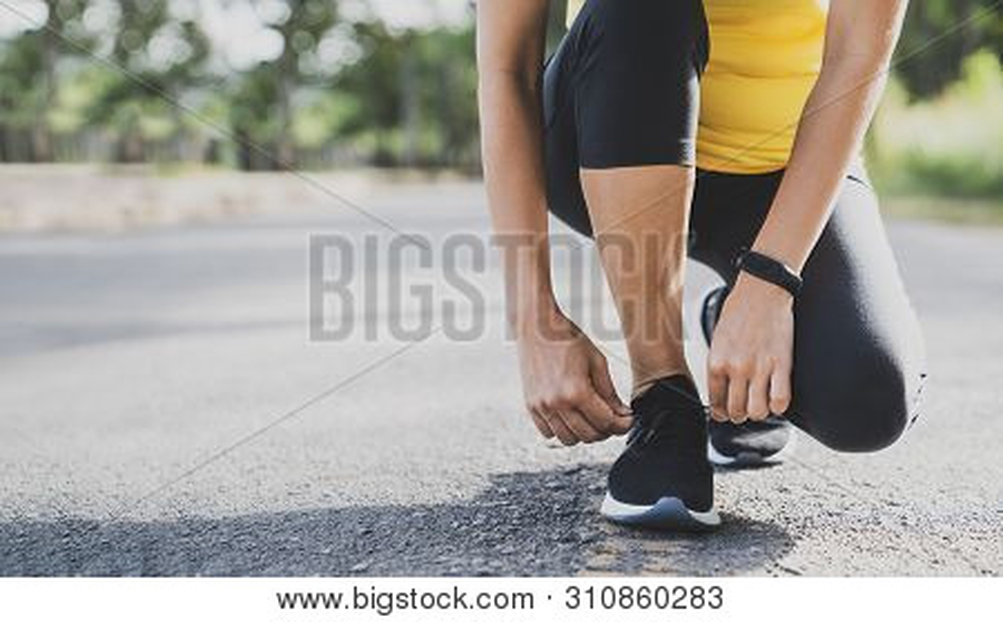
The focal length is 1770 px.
Operator: Can the hand, opened 0.05 m, get around the black running shoe at (747, 433)? (yes/no)
Robot: no
Operator: How far away does the black running shoe at (747, 433) sit from the point where this was shot?
Robot: 1.88 m
Operator: What width must the gripper clear to close on the black smartwatch at (770, 270)?
Robot: 0.02 m
Operator: The black smartwatch at (770, 270) from the black running shoe at (747, 433), distance?
Robot: 0.35 m
